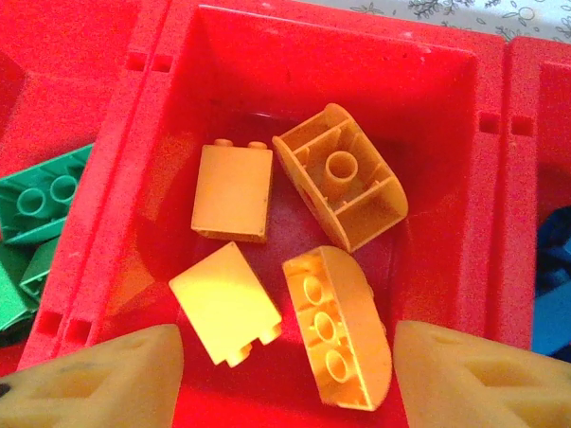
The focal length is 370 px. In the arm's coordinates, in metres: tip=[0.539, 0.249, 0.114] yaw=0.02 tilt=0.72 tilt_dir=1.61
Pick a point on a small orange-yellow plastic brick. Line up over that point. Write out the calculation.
Small orange-yellow plastic brick: pixel (343, 330)
Where the gripper would land: (291, 325)
Gap right in the image ≈ 0.021 m
Gap up in the image ≈ -0.001 m
Image right, in the arm's axes = (cos(yaw), sin(yaw)) = (cos(0.02), sin(0.02)) = (1.000, 0.020)
Image up, in the arm's axes = (-sin(yaw), cos(yaw)) = (-0.020, 1.000)
Move = gap right × image right + gap up × image up = 0.021 × (1.000, 0.020) + (-0.001) × (-0.020, 1.000) = (0.021, -0.001) m
Goal = tip + move = (0.539, 0.249) + (0.021, -0.001) = (0.560, 0.248) m
Length of the move = √(0.021² + (-0.001)²) = 0.021 m
Already lined up (within 0.02 m)? 0.021 ≥ 0.02, so no
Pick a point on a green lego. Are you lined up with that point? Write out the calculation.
Green lego: pixel (31, 198)
Where the gripper would land: (291, 325)
Gap right in the image ≈ -0.124 m
Gap up in the image ≈ 0.060 m
Image right, in the arm's axes = (cos(yaw), sin(yaw)) = (cos(0.02), sin(0.02)) = (1.000, 0.020)
Image up, in the arm's axes = (-sin(yaw), cos(yaw)) = (-0.020, 1.000)
Move = gap right × image right + gap up × image up = -0.124 × (1.000, 0.020) + 0.060 × (-0.020, 1.000) = (-0.125, 0.058) m
Goal = tip + move = (0.539, 0.249) + (-0.125, 0.058) = (0.414, 0.307) m
Length of the move = √((-0.125)² + 0.058²) = 0.138 m
Lined up (within 0.02 m)? 0.138 ≥ 0.02, so no
